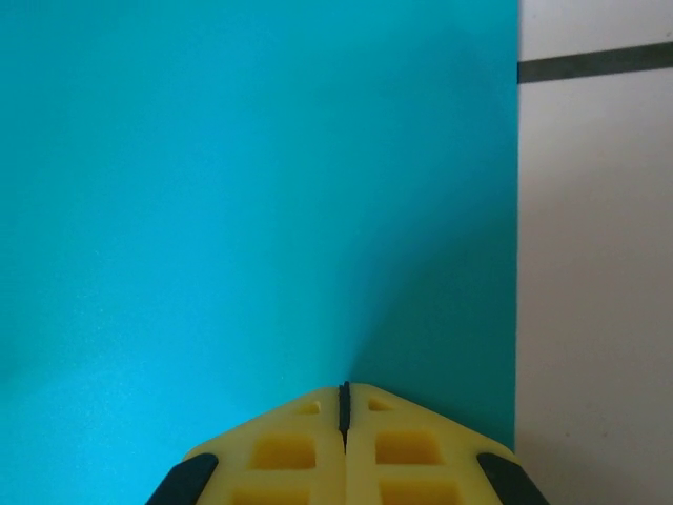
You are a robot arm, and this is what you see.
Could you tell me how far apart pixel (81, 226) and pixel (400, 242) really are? 0.100 m.
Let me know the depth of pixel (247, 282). 0.105 m.
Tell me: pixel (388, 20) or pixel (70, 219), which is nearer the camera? Pixel (388, 20).
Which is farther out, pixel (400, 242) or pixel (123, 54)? Pixel (123, 54).
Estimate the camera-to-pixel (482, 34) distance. 0.077 m.
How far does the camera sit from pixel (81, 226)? 0.126 m.
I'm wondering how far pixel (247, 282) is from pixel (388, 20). 0.068 m.
